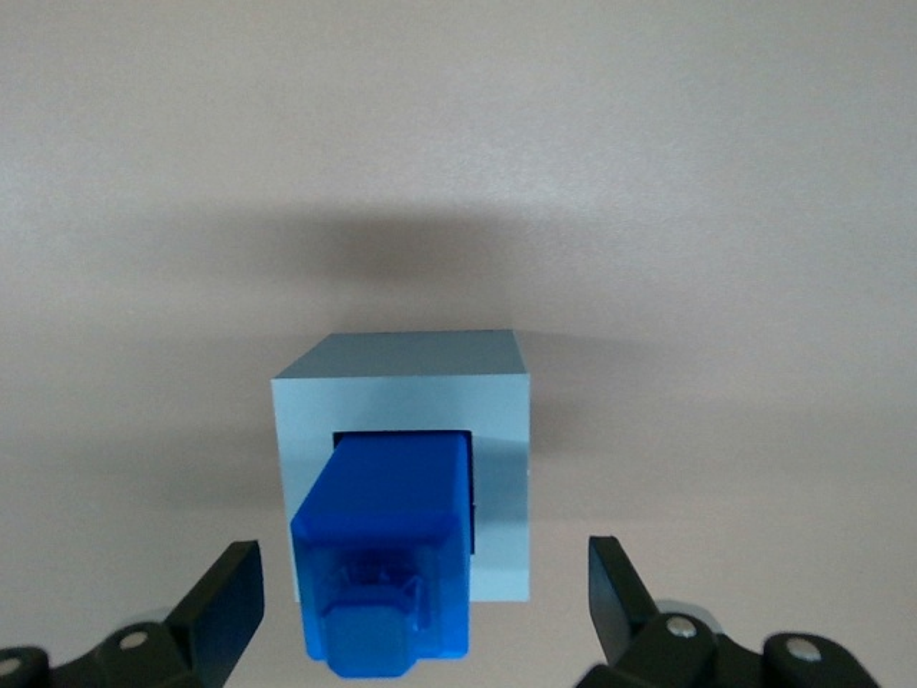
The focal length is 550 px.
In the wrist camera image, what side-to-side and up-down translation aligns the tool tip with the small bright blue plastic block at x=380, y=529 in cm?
1.1cm to the left; 1.0cm up
